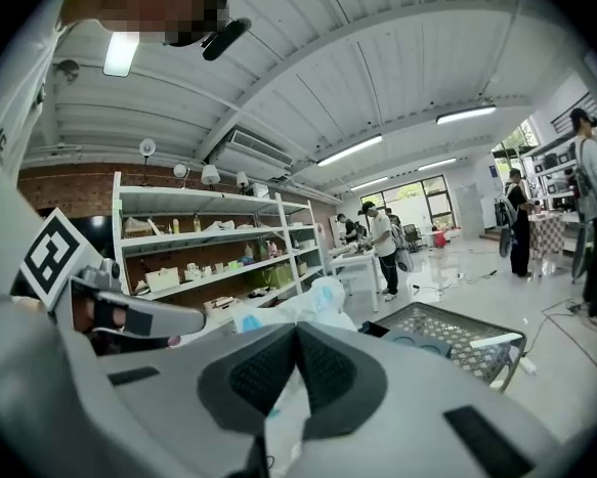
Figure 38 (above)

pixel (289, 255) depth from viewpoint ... 7.5 feet
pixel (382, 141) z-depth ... 9.8 feet
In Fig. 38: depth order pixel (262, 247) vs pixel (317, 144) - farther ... Pixel (317, 144)
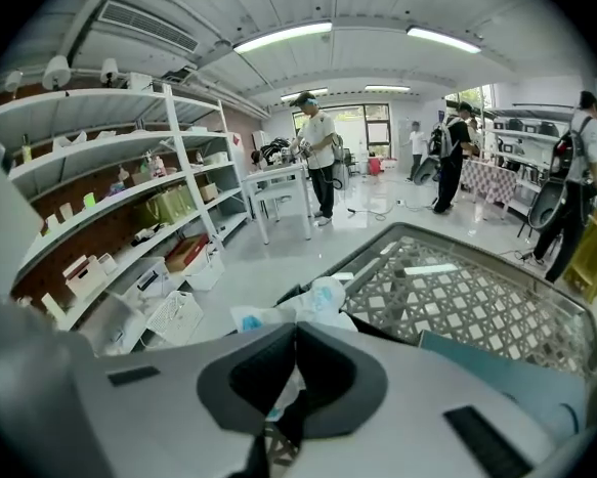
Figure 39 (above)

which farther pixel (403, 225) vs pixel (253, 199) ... Pixel (253, 199)
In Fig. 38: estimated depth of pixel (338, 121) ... 7.3 feet
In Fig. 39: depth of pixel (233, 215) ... 8.2 feet
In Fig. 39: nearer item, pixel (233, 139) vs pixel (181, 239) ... Pixel (181, 239)
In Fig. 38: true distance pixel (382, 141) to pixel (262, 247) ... 11.3 feet
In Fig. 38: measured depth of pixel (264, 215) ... 9.6 feet
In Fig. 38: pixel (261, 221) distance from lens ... 9.3 feet
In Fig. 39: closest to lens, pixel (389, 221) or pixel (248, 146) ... Pixel (389, 221)
